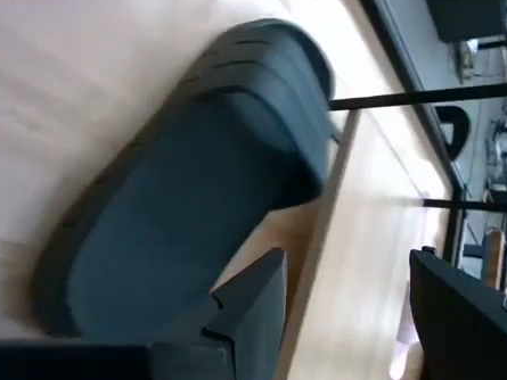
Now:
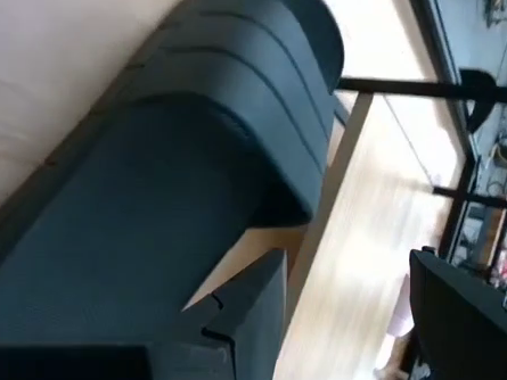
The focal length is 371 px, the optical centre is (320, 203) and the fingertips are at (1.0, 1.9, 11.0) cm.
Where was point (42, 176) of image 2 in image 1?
[125, 156]
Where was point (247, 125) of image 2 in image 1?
[277, 111]
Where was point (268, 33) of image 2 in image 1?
[283, 54]
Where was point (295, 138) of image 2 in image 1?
[309, 128]
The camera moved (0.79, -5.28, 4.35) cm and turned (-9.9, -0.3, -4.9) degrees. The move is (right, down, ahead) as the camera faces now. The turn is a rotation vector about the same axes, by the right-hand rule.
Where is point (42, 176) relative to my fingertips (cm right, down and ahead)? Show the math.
In image 1: (125, 156)
Lens distortion: small
Without the rotation = (125, 156) rotated by (9.9, 0.3, 4.9) degrees = (127, 72)
Shift in y = 72 - 176 = -104 px
Pixels from centre = 72 - 203 = -131 px
Depth = (focal length · move down - pixels from centre · move ahead) / shift = (371 · (-5.28) - (-131) · 4.35) / (-104) = (-1958.88 - (-569.85)) / (-104) = -1389.03 / (-104) = 13.4 cm
Right of the camera ≈ -10.2 cm
Down from the camera ≈ -1.0 cm
From the fingertips = (right, down, depth) - fingertips = (-10.2, -1.0, 13.4) - (1.0, 1.9, 11.0) = (-11.2, -2.9, 2.4) cm
Between the fingers? no
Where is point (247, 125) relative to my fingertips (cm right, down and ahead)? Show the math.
In image 1: (277, 111)
Lens distortion: small
Without the rotation = (277, 111) rotated by (9.9, 0.3, 4.9) degrees = (288, 36)
Shift in y = 36 - 125 = -89 px
Pixels from centre = 36 - 203 = -167 px
Depth = (focal length · move down - pixels from centre · move ahead) / shift = (371 · (-5.28) - (-167) · 4.35) / (-89) = (-1958.88 - (-726.45)) / (-89) = -1232.43 / (-89) = 13.8 cm
Right of the camera = (x - centre x) · depth / focal length = (247 - 320) · 13.8 / 371 = -2.7 cm
Down from the camera = (y - centre y) · depth / focal length = (125 - 203) · 13.8 / 371 = -2.9 cm
From the fingertips = (right, down, depth) - fingertips = (-2.7, -2.9, 13.8) - (1.0, 1.9, 11.0) = (-3.7, -4.8, 2.8) cm
Between the fingers? no
